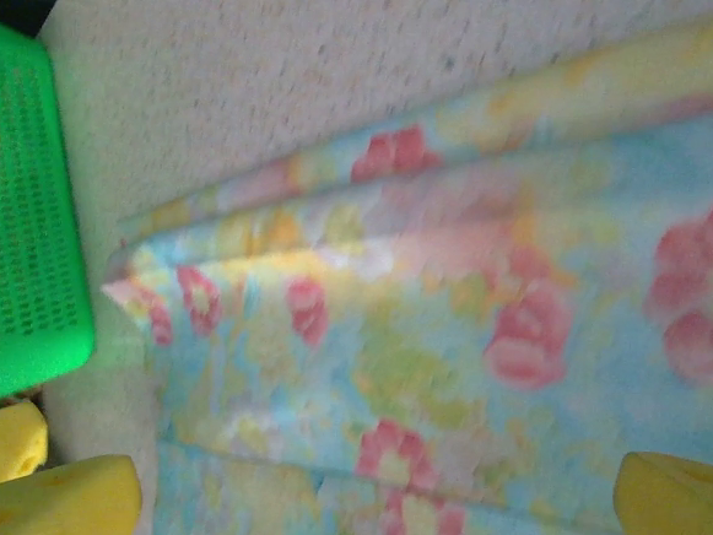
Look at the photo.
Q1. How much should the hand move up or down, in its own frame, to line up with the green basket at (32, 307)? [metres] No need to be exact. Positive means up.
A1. -0.11

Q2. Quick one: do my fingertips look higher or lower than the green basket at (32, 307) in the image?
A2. lower

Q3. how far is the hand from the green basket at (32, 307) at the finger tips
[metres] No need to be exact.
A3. 0.41

